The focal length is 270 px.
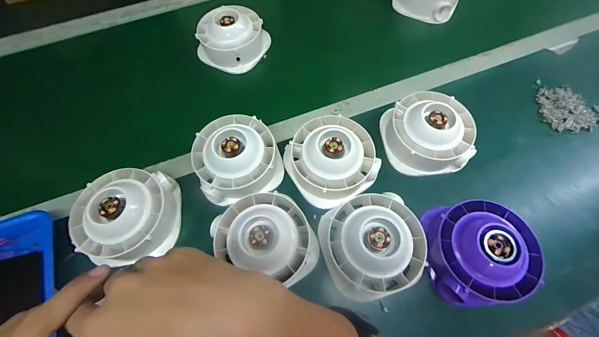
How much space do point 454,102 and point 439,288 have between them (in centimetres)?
29.2

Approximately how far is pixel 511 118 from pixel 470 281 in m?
0.327

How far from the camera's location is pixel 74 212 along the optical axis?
37.6 centimetres

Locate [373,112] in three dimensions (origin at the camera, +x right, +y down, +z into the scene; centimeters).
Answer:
(13.8, -10.3, 49.6)

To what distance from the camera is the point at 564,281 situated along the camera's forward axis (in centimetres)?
37.0

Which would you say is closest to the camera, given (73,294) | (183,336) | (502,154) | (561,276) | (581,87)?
(183,336)

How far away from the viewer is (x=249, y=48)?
532 millimetres

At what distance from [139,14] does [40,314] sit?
680 mm

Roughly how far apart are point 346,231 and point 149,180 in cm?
29.3

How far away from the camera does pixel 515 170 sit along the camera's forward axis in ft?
1.497

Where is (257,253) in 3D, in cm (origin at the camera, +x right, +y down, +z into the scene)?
(-5.4, 11.0, 34.6)

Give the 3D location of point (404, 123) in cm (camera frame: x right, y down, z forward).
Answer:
(17.0, -7.3, 43.0)

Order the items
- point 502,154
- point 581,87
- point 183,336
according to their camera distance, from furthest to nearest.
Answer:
1. point 581,87
2. point 502,154
3. point 183,336

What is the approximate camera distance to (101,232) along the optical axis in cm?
35.6

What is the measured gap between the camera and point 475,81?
52.0 cm

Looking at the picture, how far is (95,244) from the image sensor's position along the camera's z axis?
0.378m

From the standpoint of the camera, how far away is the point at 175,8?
63.5 centimetres

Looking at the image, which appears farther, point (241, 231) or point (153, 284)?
point (241, 231)

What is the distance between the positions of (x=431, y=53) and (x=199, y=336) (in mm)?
1267

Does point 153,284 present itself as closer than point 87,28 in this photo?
Yes

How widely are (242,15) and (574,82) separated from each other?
65.2cm

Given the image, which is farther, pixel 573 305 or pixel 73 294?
pixel 573 305

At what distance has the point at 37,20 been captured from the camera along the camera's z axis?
673mm
